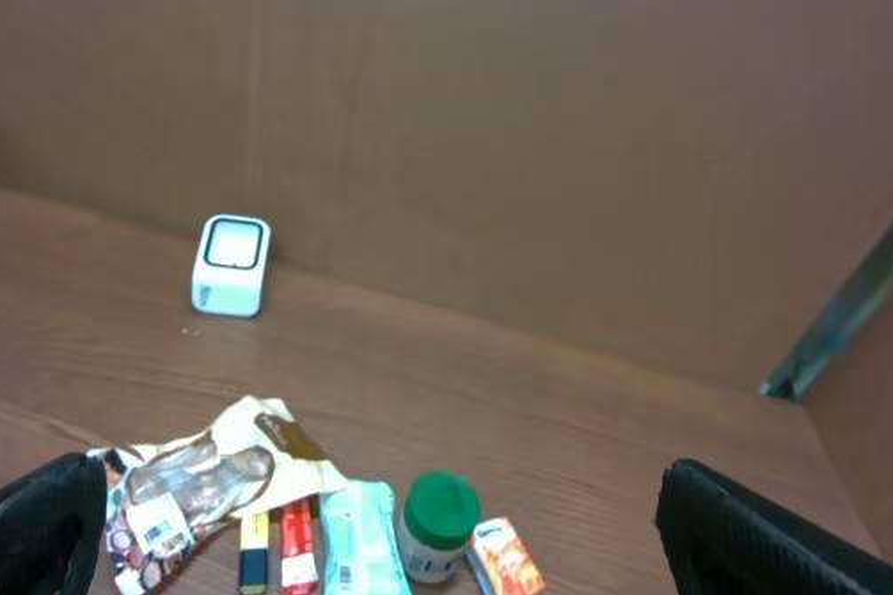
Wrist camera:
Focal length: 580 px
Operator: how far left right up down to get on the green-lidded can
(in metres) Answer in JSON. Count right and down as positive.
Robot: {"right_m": 0.045, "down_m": 0.325}
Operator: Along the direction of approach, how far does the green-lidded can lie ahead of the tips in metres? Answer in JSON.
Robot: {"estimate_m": 0.293}
